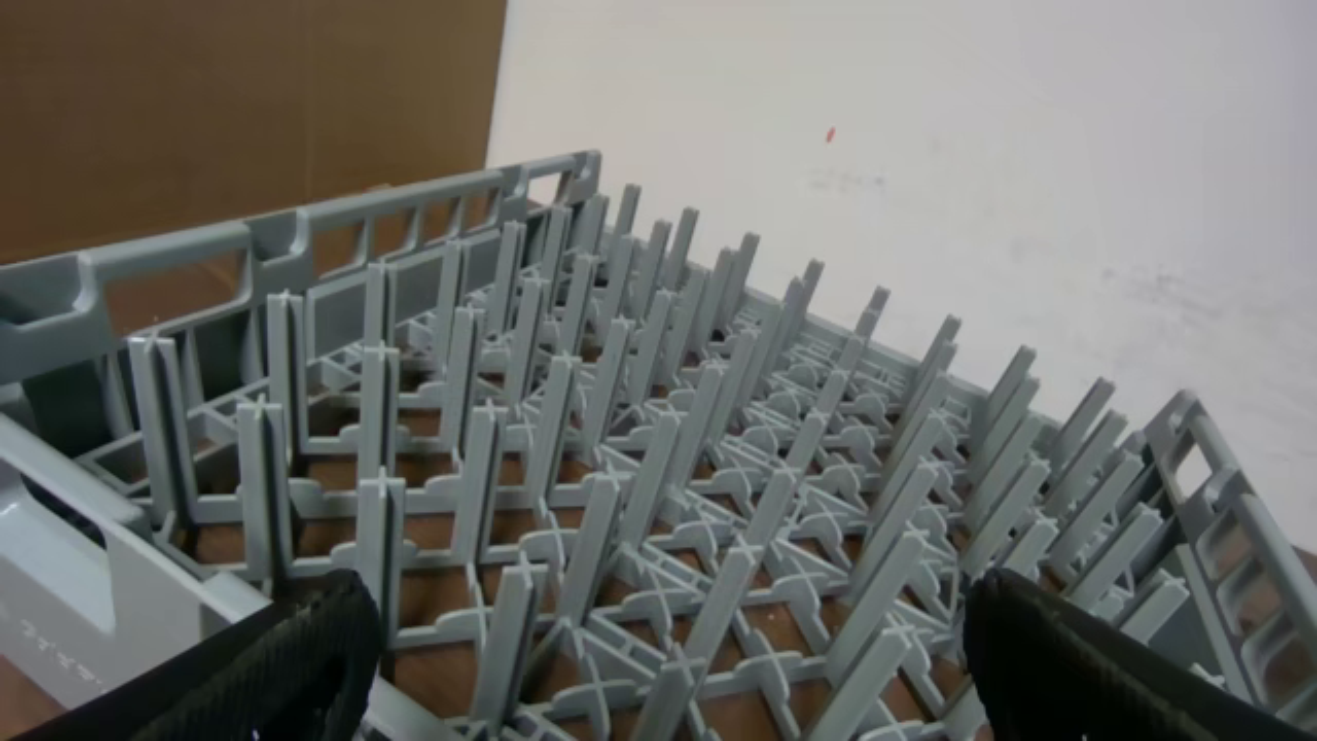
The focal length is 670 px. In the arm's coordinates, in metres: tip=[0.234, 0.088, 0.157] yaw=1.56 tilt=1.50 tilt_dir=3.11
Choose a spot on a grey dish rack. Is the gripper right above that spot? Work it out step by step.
Grey dish rack: pixel (803, 589)
Spot straight below the gripper: below the picture
Gap right in the picture ≈ 0.107 m
Gap up in the picture ≈ 0.152 m
Picture right, in the arm's axes = (cos(yaw), sin(yaw)) = (cos(1.56), sin(1.56)) = (0.011, 1.000)
Picture up, in the arm's axes = (-sin(yaw), cos(yaw)) = (-1.000, 0.011)
Move = gap right · picture right + gap up · picture up = 0.107 · (0.011, 1.000) + 0.152 · (-1.000, 0.011) = (-0.151, 0.109) m
New position = tip + move = (0.234, 0.088) + (-0.151, 0.109) = (0.083, 0.197) m
Length of the move = √((-0.151)² + 0.109²) = 0.186 m
Lined up (within 0.02 m)? 0.186 ≥ 0.02, so no
